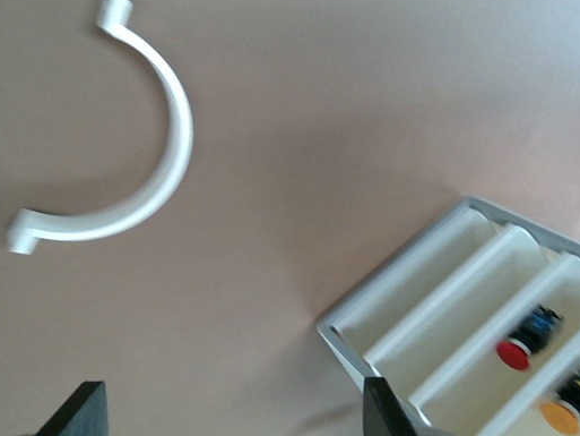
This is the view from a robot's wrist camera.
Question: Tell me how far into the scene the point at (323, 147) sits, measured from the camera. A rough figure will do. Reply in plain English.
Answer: 444mm or so.

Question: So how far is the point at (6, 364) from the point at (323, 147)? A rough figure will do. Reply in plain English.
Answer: I'd say 352mm.

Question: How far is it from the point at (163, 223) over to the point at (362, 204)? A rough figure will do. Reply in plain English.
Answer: It comes to 235mm.

